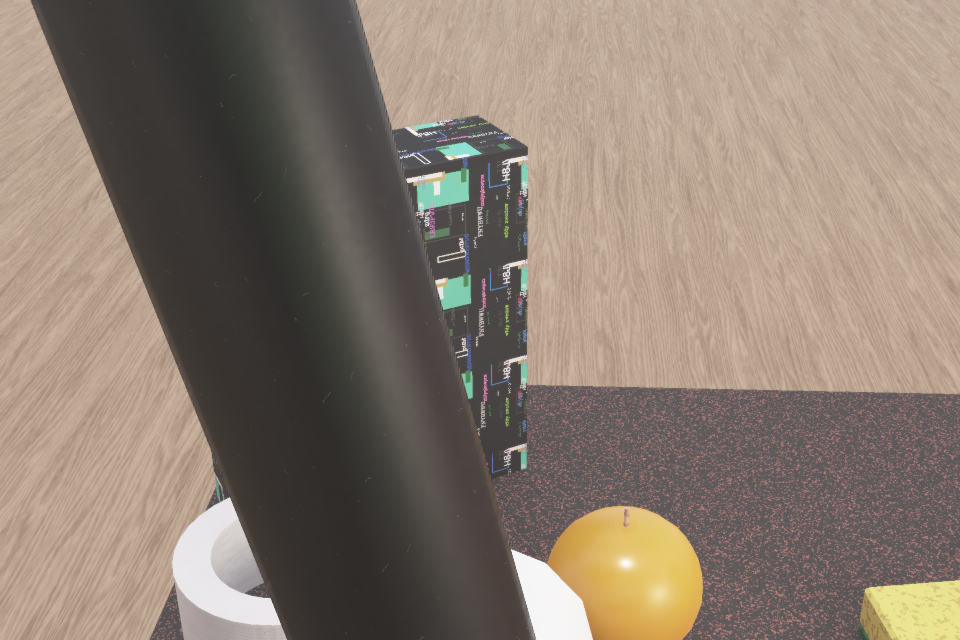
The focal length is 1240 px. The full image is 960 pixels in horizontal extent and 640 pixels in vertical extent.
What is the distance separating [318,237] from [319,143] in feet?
0.072

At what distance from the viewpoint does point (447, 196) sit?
25.55 inches

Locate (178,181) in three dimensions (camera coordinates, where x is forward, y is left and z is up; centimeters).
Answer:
(28.1, 6.8, 3.1)

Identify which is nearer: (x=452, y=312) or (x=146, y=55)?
(x=146, y=55)

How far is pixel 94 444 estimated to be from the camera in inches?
74.74

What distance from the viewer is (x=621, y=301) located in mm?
2300

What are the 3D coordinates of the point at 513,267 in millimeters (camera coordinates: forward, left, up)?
(688, -19, 29)

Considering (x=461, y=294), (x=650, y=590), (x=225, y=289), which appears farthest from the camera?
(x=461, y=294)

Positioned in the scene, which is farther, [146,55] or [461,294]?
[461,294]

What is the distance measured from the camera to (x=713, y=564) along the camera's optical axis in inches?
26.52

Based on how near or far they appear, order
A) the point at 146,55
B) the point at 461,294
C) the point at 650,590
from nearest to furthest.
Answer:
1. the point at 146,55
2. the point at 650,590
3. the point at 461,294

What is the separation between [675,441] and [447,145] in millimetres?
251

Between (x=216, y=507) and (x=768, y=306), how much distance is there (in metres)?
1.764

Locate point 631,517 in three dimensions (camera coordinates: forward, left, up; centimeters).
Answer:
(59.6, -7.3, -9.5)

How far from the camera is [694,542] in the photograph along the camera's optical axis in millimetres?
691

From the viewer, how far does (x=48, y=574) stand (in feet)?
5.336

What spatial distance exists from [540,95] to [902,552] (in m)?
2.827

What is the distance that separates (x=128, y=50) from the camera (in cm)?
26.7

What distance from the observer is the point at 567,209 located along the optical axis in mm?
2691

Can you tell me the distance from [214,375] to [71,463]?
64.99 inches

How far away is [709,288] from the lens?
2342 mm

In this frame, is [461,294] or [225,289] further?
[461,294]

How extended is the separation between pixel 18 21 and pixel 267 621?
4094 mm
